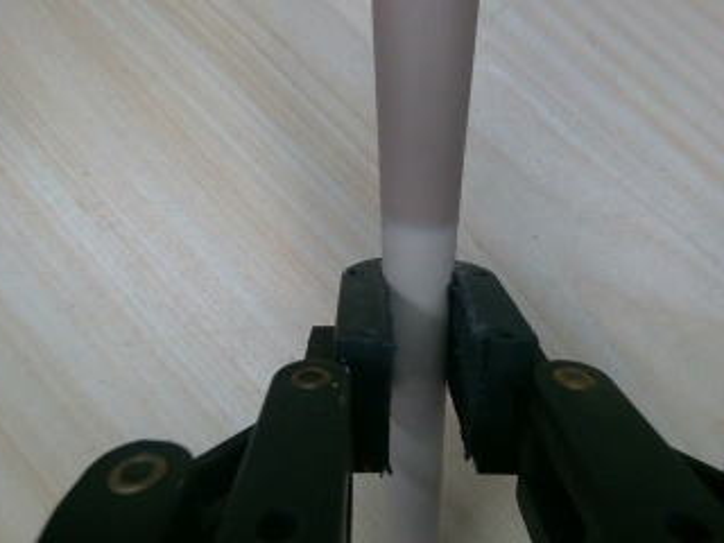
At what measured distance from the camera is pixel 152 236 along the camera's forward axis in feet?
0.52

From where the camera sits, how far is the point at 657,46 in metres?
0.15

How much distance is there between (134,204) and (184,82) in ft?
0.14

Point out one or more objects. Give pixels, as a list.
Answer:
- pale handle (424, 148)

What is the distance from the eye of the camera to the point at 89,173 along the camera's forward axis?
16.1cm

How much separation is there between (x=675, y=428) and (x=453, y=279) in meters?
0.10

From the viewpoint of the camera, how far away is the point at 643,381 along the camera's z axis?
0.461 ft

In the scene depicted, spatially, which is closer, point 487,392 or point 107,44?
point 487,392

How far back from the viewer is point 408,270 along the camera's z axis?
0.08 meters

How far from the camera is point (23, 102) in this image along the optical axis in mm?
165

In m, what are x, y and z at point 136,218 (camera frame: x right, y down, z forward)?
(-0.072, -0.017, 0.158)

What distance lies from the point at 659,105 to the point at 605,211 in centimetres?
3.6

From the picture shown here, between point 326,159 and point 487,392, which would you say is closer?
point 487,392

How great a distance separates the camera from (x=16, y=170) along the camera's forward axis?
16.4cm

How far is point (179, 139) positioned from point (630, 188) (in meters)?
0.14

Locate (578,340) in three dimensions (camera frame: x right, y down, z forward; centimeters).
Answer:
(6.4, 2.0, 14.3)

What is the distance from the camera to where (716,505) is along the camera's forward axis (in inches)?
1.90
